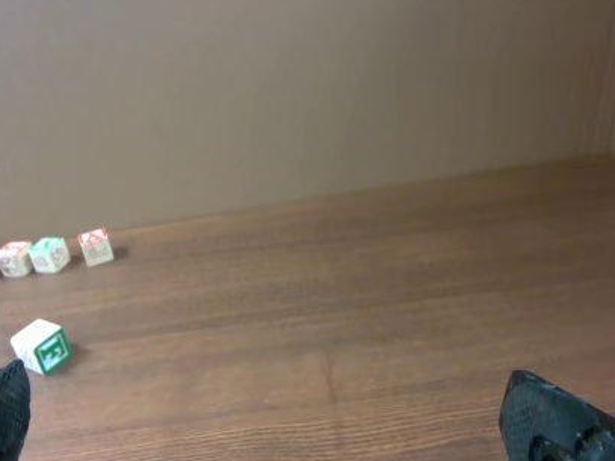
Pixel (59, 99) is at a depth of 52.9cm.
The depth of pixel (111, 334) is 42.1cm.
The camera is separated from pixel (407, 9) by 55.5cm.
Depth-wise, pixel (213, 133) exceeds pixel (322, 301) by 14.2cm.
From where the picture was taken, pixel (281, 207) is about 62.1cm away.
Taking depth into account, pixel (213, 133) and pixel (59, 99) are 17.9cm apart.
